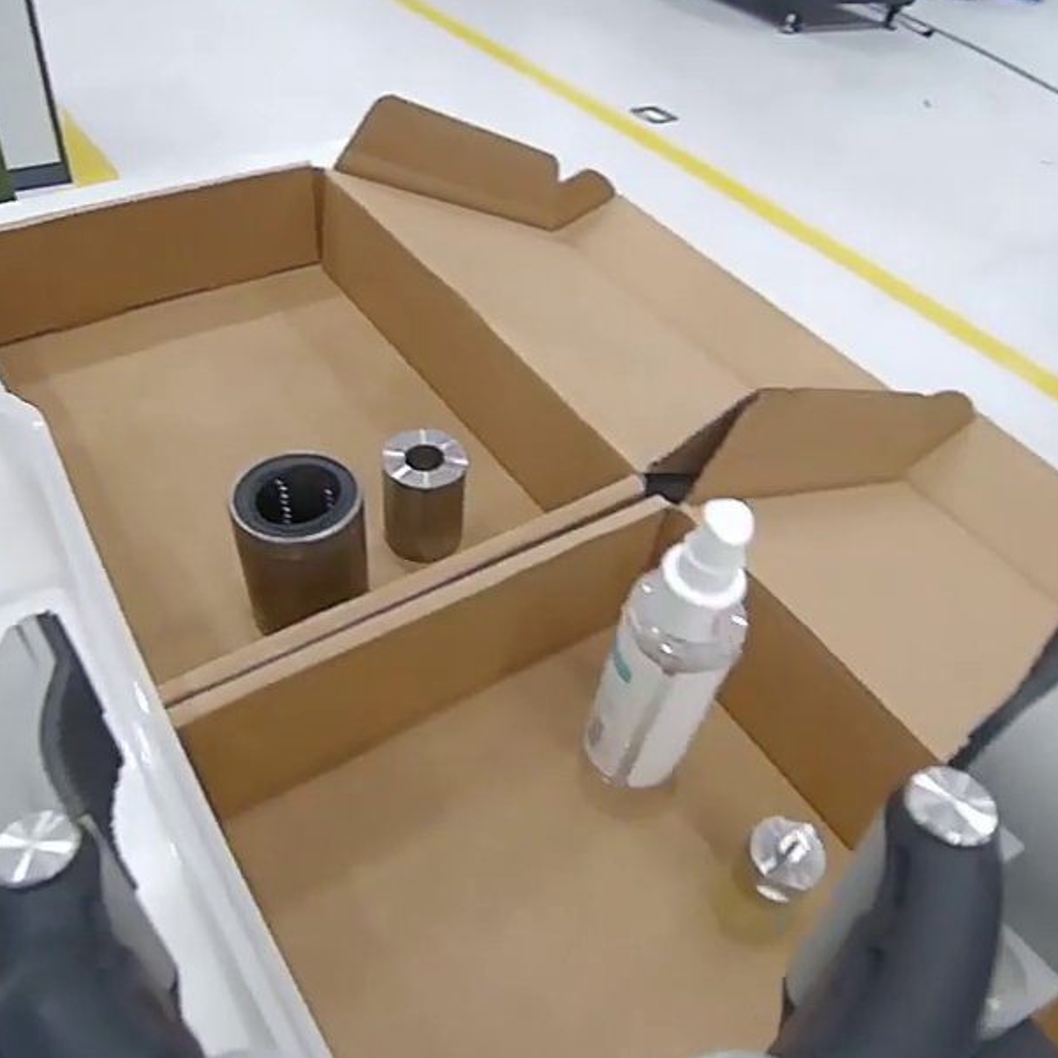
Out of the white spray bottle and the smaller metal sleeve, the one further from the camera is the smaller metal sleeve.
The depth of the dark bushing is 317 mm.
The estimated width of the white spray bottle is 40 mm.
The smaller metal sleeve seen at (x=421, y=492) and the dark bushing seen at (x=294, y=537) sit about 72 mm from each other.
